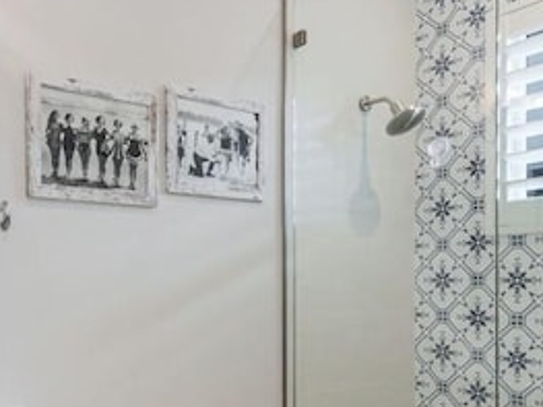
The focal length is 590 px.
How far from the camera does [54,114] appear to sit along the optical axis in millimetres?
1496

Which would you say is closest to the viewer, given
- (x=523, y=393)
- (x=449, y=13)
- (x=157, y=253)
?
(x=157, y=253)

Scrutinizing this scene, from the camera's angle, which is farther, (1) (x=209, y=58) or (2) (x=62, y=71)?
(1) (x=209, y=58)

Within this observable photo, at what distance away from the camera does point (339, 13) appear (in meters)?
2.20

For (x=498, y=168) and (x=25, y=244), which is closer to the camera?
(x=25, y=244)

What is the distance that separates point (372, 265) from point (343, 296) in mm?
160

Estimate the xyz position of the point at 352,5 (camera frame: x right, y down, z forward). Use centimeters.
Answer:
(26, -67, 225)

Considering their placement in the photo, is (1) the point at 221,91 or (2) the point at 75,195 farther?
(1) the point at 221,91

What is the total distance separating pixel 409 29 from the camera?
7.80 feet

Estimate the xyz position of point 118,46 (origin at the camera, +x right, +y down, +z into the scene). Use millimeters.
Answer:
(-432, -428, 1661)

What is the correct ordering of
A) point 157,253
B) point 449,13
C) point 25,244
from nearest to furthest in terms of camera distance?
point 25,244 < point 157,253 < point 449,13

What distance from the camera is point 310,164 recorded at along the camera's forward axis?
2.08 metres

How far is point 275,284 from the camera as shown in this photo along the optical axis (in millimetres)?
1994

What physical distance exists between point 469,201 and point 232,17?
3.33 feet

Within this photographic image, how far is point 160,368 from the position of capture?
1.64 m

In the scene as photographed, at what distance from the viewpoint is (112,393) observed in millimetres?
1519

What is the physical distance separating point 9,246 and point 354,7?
1482 millimetres

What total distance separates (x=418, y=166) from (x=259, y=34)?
727 millimetres

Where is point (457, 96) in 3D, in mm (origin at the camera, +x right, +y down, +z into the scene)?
(610, -347, 2204)

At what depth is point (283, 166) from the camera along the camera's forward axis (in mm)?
2058

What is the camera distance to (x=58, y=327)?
4.72 ft

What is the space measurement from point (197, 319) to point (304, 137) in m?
0.74

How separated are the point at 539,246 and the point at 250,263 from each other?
942mm
